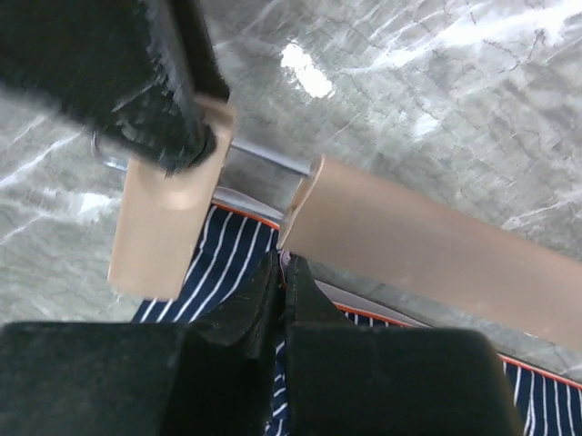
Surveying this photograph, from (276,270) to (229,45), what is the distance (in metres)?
0.085

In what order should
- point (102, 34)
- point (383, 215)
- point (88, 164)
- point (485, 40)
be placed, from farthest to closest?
point (88, 164) → point (485, 40) → point (383, 215) → point (102, 34)

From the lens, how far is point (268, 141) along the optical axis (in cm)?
14.2

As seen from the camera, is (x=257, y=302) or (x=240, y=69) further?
(x=240, y=69)

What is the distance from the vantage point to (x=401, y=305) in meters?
0.156

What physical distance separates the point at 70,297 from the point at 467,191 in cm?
18.1

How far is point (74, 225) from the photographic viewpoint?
155mm

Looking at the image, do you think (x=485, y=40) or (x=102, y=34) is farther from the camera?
(x=485, y=40)

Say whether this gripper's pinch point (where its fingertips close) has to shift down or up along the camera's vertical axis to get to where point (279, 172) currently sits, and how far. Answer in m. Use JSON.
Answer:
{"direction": "up", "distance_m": 0.036}

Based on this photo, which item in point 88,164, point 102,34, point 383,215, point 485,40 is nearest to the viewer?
point 102,34

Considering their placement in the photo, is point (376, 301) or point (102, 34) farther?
point (376, 301)

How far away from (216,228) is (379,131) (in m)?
0.077

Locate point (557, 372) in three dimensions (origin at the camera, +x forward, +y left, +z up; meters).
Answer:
(0.160, -0.117, -0.071)

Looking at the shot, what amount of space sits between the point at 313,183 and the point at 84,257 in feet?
0.413

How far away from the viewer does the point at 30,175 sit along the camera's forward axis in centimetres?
15.1

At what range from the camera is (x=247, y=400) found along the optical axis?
0.199 feet

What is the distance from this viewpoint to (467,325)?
15.7cm

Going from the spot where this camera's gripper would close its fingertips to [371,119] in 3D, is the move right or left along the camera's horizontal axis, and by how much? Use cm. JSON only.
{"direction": "right", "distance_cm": 3.4}

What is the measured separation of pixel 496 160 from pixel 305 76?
8.1cm

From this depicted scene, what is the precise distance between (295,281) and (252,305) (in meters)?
0.022

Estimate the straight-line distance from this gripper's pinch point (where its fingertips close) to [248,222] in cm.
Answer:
2.2

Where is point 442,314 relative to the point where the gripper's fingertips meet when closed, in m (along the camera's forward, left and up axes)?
(0.007, -0.069, -0.025)

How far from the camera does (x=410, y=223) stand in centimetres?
9.3

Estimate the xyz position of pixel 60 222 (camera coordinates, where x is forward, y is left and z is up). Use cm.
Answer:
(15.5, 10.4, -0.3)

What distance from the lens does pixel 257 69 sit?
135 mm

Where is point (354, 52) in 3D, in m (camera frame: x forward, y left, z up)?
(0.132, -0.021, 0.061)

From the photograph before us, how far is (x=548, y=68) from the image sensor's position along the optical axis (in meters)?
0.129
